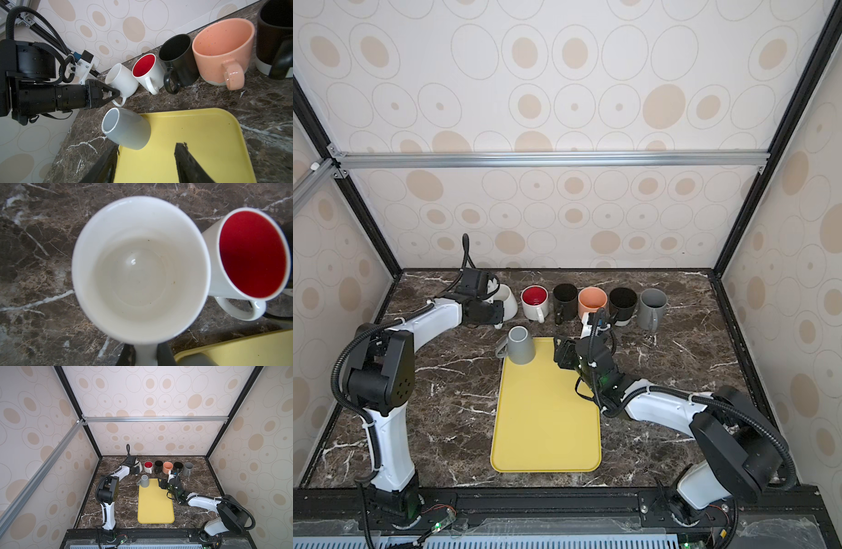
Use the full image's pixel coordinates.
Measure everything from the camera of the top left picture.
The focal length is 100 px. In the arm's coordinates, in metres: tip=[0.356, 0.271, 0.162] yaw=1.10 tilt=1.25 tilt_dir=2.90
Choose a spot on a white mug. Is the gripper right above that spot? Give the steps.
White mug: at (122, 79)
Going straight down, the gripper lands at: (190, 165)
Gap right in the image: about -0.127 m
Gap up in the image: about 0.212 m
Image right, in the arm's axes = (cos(yaw), sin(yaw)) = (cos(1.10), sin(1.10)) = (0.454, 0.891)
Image up, in the arm's axes = (-sin(yaw), cos(yaw)) = (-0.891, 0.454)
Move = gap right * image right + gap up * image up = -0.127 * (0.454, 0.891) + 0.212 * (-0.891, 0.454) = (-0.247, -0.017) m
Target = tip + move = (0.356, 0.271) + (-0.247, -0.017) = (0.109, 0.254) m
Length of the move = sqrt((-0.247)^2 + (-0.017)^2) = 0.248 m
Lined up (within 0.02 m)? 0.248 >= 0.02, so no
